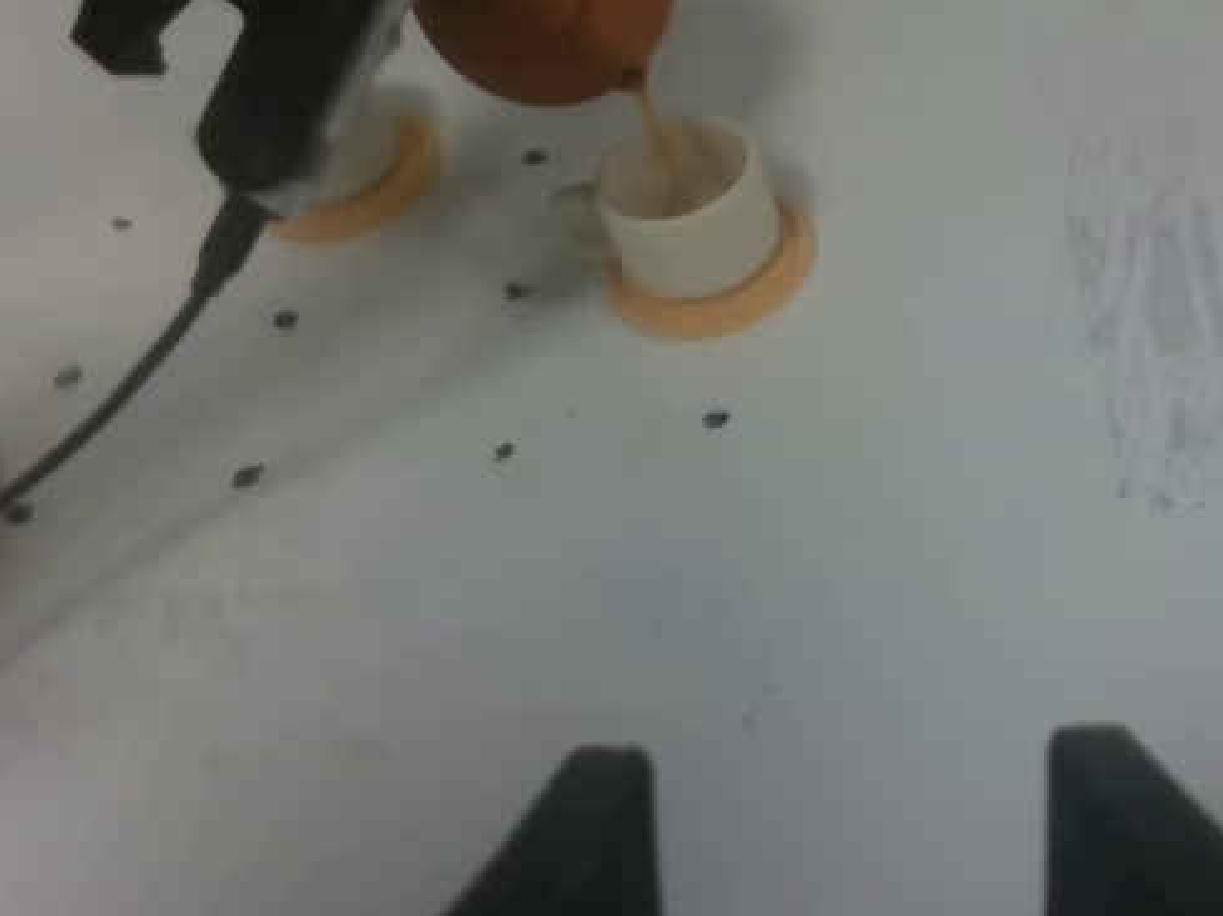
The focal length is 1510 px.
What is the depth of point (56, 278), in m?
0.597
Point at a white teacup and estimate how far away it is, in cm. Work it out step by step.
Location: (690, 255)
Edge pixels: (635, 139), (713, 294)
Apparent size = √((713 - 635)² + (294 - 139)²) = 174 px
Real size ≈ 6.1 cm
Depth = focal length · real size / apparent size = 1510 · 6.1 / 174 = 52.9 cm
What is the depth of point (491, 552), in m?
0.461
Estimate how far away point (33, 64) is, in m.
0.708
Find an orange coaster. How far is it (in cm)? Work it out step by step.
Location: (348, 217)
Edge pixels: (308, 243), (434, 135)
Apparent size = √((434 - 308)² + (243 - 135)²) = 166 px
Real size ≈ 6.5 cm
Depth = focal length · real size / apparent size = 1510 · 6.5 / 166 = 59.1 cm
